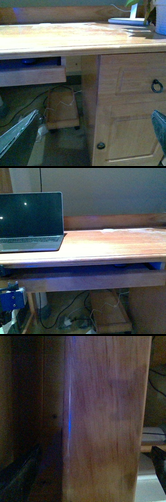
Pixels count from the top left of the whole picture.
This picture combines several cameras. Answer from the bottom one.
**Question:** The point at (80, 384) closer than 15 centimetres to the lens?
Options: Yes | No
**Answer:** Yes

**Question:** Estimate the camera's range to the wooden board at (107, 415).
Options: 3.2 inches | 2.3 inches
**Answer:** 3.2 inches

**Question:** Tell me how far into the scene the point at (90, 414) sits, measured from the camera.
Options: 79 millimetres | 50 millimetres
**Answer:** 79 millimetres

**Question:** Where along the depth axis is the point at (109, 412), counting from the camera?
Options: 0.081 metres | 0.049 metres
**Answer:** 0.081 metres

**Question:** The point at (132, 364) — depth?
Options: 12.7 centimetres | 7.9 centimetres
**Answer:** 7.9 centimetres

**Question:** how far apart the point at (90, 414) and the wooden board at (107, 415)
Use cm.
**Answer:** 1.0 centimetres

